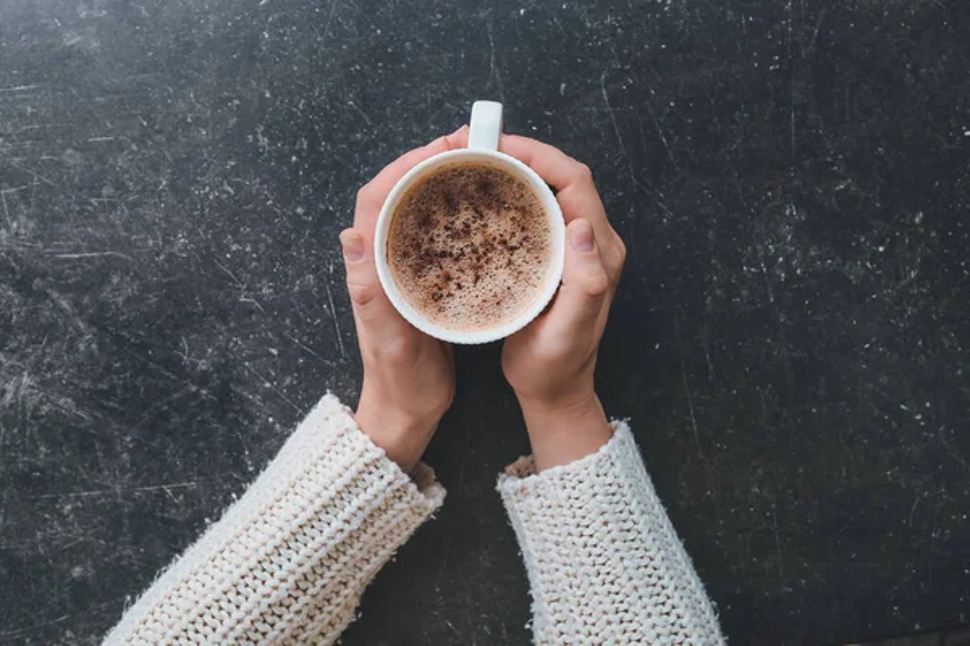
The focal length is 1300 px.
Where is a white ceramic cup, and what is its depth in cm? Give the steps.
Location: (513, 167)
Edges: (455, 341), (493, 102)
Span in pixels = √((493 − 455)² + (341 − 102)²) = 242 px
Actual span ≈ 11.3 cm
Depth = focal length × actual span / span in pixels = 1300 × 11.3 / 242 = 60.7 cm
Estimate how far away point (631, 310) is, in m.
0.730
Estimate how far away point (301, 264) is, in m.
0.725
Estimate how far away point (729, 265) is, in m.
0.728
